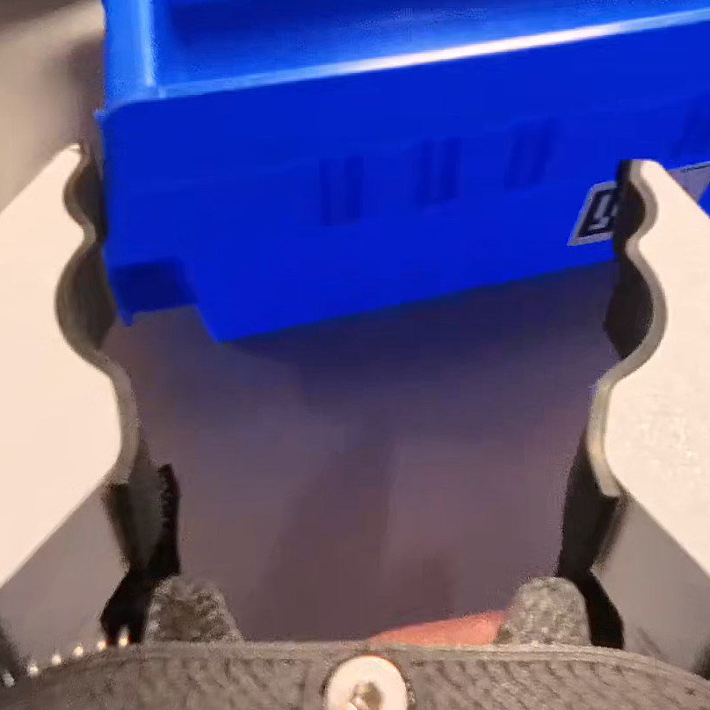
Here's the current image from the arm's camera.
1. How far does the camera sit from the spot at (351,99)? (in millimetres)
~135 mm.
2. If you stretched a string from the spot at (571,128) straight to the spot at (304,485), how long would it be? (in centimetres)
~11.2 cm.
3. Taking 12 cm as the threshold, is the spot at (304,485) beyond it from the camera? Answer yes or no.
Yes.
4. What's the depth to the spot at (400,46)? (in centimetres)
~27.9 cm.
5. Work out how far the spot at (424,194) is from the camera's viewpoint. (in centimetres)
~16.9 cm.
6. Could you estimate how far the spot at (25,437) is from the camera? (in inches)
~3.0 in.
